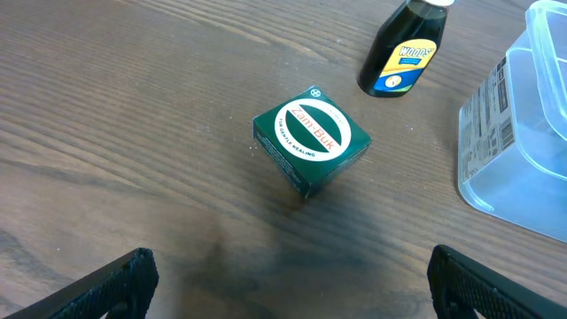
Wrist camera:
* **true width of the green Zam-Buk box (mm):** 64
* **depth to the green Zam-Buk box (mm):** 206
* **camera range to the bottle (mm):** 221
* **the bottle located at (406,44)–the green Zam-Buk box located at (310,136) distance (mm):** 106
